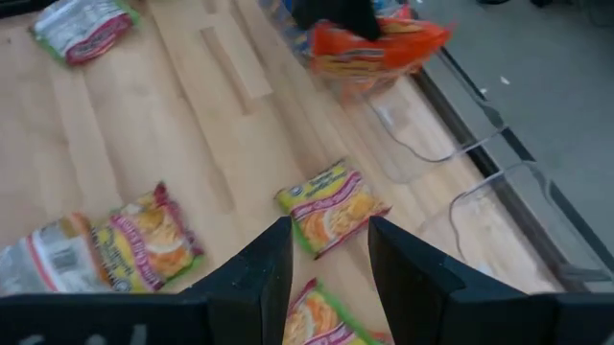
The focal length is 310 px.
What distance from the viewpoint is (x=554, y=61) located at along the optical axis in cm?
185.1

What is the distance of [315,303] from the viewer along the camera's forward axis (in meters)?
0.375

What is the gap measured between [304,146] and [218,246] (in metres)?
0.200

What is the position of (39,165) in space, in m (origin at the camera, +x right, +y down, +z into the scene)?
(-0.375, -0.014, 0.438)

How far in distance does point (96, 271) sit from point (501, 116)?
186.8cm

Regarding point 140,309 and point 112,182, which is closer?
point 140,309

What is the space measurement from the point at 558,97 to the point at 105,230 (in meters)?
2.223

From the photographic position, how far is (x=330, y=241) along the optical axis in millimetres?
407

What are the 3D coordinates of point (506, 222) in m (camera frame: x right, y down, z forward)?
(0.318, 0.076, 0.493)

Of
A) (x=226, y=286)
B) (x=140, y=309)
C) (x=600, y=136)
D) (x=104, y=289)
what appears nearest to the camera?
(x=140, y=309)

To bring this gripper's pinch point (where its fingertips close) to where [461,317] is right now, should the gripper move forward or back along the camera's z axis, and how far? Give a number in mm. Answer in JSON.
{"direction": "back", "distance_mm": 53}

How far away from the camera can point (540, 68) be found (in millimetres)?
1818

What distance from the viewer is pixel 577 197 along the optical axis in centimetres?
151.8

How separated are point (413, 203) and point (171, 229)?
35.0 centimetres

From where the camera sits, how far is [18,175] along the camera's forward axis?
42.9 centimetres

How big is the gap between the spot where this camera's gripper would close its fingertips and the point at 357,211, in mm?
320

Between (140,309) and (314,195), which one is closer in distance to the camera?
(140,309)

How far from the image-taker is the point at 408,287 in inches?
3.00

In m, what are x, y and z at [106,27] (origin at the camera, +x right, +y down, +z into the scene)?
(-0.329, -0.244, 0.512)

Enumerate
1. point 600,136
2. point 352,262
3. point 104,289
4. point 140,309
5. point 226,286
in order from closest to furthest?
1. point 140,309
2. point 226,286
3. point 104,289
4. point 352,262
5. point 600,136

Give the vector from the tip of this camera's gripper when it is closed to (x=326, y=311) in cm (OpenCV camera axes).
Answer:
(1.4, 14.4, 26.1)

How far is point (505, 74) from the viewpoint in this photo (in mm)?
1769

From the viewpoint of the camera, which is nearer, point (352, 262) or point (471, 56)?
point (352, 262)

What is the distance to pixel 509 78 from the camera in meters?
1.761

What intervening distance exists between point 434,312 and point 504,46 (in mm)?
2271

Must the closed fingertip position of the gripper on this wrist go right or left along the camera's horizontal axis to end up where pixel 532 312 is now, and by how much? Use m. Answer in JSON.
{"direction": "right", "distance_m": 0.019}

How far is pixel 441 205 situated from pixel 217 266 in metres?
0.349
